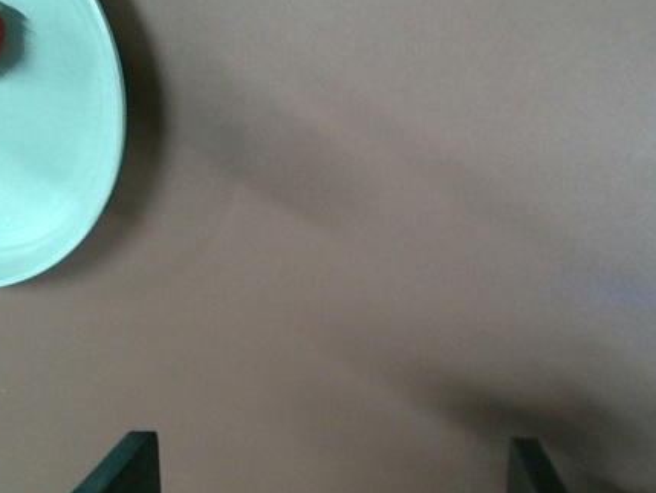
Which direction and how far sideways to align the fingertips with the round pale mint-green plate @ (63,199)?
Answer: 146 millimeters to the left
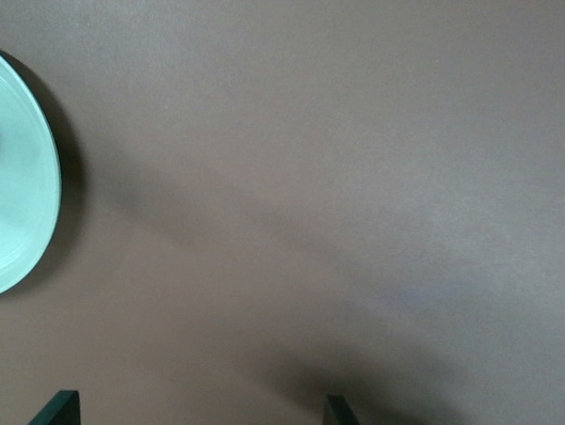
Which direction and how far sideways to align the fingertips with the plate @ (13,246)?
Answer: 155 millimeters to the left
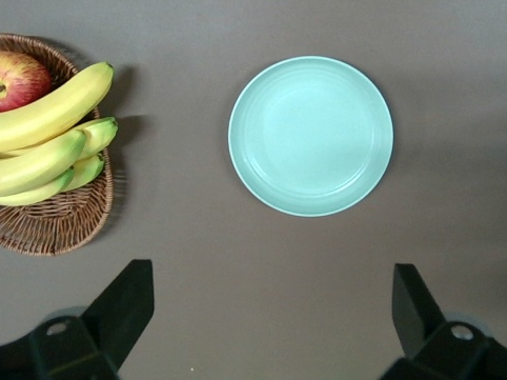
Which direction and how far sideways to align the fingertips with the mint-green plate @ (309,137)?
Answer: 22 millimeters to the right
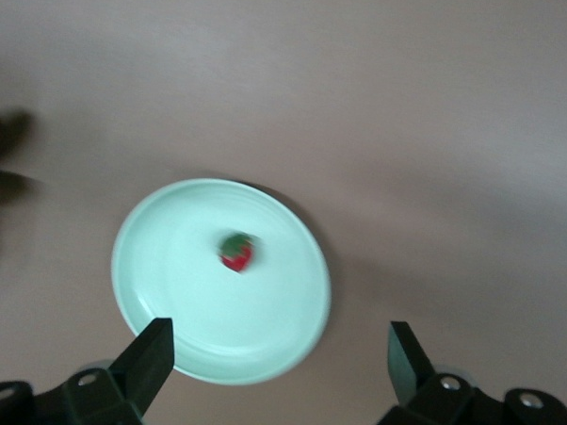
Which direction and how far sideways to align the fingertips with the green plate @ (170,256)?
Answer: 118 millimeters to the left
